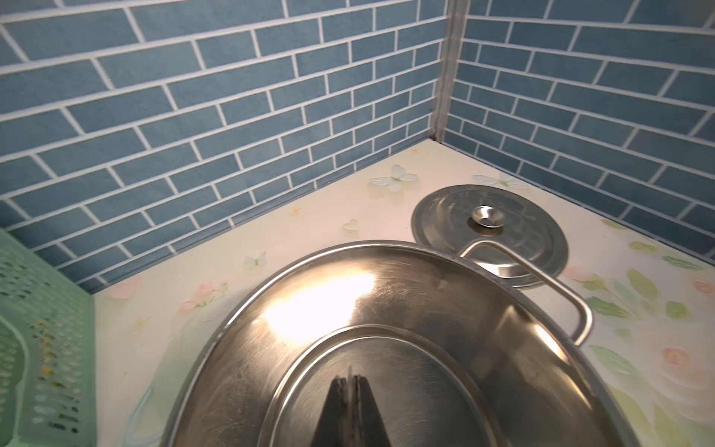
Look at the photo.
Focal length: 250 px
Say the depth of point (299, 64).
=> 46.3cm.
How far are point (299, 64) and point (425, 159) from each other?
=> 36.7cm.
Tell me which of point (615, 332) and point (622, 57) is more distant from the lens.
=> Point (622, 57).
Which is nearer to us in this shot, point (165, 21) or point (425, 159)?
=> Point (165, 21).
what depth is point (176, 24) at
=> 34.7cm.
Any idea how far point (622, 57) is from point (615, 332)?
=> 41.8cm.
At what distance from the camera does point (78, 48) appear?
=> 31.0cm.
